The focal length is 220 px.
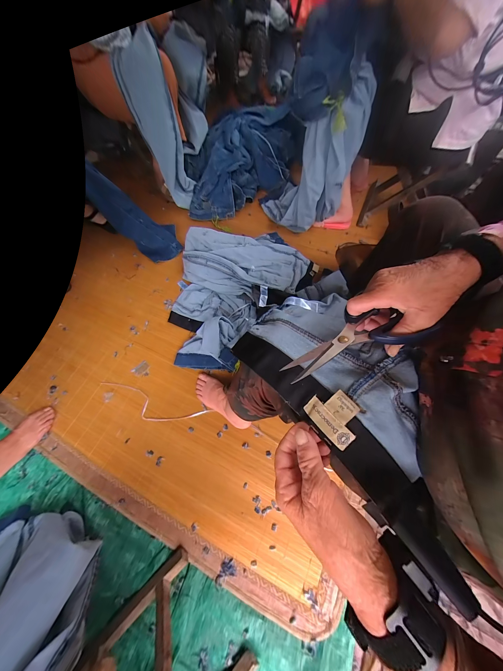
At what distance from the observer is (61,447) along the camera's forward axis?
68.7 cm

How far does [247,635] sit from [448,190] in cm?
177.3

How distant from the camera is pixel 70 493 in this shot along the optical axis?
2.081 ft

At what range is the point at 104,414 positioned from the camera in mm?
712

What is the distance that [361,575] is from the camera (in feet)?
0.54

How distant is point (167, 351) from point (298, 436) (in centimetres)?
67.7

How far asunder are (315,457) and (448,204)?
468mm

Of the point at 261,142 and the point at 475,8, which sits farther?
the point at 261,142

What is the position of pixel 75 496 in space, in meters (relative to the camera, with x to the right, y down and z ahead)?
(-0.505, 0.461, 0.633)

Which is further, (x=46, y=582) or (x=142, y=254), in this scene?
(x=142, y=254)

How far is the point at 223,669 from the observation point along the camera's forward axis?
47.8 cm

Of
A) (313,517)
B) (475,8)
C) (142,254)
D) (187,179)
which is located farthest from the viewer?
(187,179)

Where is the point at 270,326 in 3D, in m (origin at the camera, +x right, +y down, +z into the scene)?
(0.030, -0.014, 0.338)

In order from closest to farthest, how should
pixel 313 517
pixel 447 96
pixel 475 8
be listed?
pixel 313 517 < pixel 475 8 < pixel 447 96

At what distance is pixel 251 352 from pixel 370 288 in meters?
0.17

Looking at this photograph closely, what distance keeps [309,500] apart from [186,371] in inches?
25.07

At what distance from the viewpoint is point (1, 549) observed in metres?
0.52

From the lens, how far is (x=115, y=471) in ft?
2.12

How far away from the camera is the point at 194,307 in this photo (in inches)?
33.01

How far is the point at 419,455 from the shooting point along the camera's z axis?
226mm

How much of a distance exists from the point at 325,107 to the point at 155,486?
3.908 feet

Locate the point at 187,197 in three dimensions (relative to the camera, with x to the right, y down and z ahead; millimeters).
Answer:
(-332, -722, 1153)

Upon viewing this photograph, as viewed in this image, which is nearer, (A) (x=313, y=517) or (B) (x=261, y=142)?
(A) (x=313, y=517)
